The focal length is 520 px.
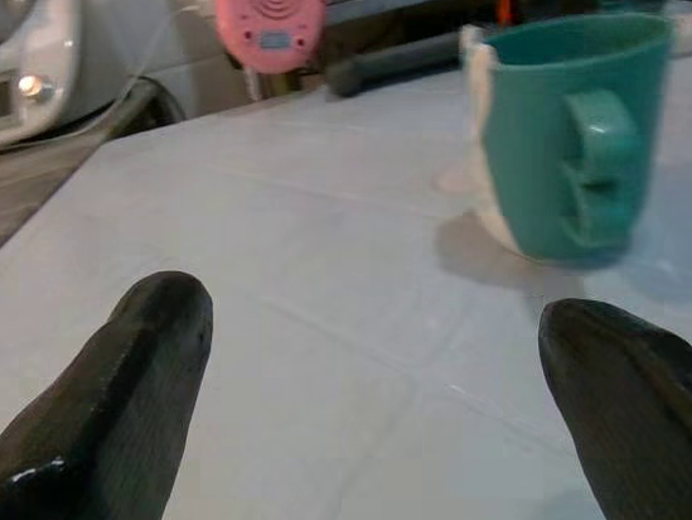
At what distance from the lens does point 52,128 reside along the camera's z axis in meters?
0.70

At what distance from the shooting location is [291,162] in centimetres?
43.0

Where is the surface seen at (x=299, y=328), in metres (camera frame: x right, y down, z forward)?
(-0.022, 0.032, 0.235)

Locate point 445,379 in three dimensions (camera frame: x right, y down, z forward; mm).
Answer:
(37, 45, 190)

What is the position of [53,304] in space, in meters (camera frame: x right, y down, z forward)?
(-0.178, 0.027, 0.308)

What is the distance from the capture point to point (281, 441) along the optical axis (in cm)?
18.1

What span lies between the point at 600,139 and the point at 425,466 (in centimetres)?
11.9

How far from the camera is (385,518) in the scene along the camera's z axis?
0.487 feet

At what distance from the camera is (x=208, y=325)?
0.10m

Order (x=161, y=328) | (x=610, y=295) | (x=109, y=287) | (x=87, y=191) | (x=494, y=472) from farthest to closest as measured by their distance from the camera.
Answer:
(x=87, y=191), (x=109, y=287), (x=610, y=295), (x=494, y=472), (x=161, y=328)

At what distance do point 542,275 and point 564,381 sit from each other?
147mm

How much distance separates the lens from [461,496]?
14.9cm

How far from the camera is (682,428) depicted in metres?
0.06

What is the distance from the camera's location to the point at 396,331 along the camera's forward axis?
0.22m

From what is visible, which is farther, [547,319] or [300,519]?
[300,519]

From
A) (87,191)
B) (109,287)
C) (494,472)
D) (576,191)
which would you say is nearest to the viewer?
(494,472)

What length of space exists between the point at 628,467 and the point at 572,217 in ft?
0.46

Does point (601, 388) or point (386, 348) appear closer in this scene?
point (601, 388)

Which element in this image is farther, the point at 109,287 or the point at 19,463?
the point at 109,287

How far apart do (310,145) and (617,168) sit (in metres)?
0.32

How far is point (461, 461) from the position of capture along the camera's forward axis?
0.16m

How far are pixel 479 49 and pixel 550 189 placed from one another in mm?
60

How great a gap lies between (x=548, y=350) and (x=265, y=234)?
247 mm
